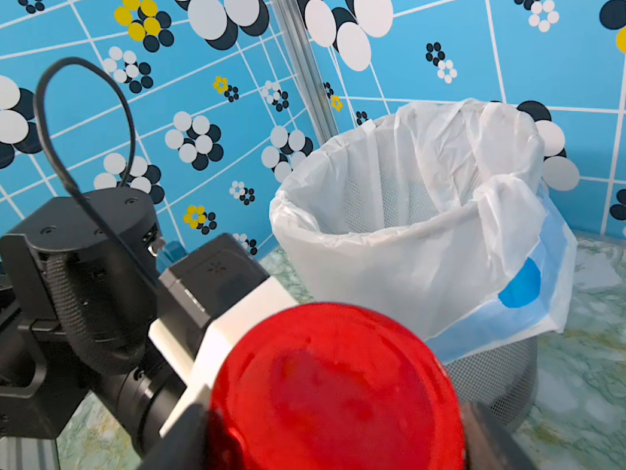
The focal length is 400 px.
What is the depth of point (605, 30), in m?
0.482
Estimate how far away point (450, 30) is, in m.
0.628
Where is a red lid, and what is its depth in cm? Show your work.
Position in the image: (334, 428)
Endpoints: (209, 434), (463, 434)
Size in pixels = 463 - 209 = 254 px
Physical size: about 5.4 cm
Distance from the camera = focal length * physical size / size in pixels = 400 * 5.4 / 254 = 8.5 cm
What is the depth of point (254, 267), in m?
0.146
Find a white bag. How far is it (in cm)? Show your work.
Position in the image: (414, 246)
Endpoints: (300, 275), (541, 171)
Size in pixels = sqrt((541 - 300)^2 + (275 - 171)^2) = 262 px
Physical size: about 18.8 cm
Distance from the camera = focal length * physical size / size in pixels = 400 * 18.8 / 262 = 28.7 cm
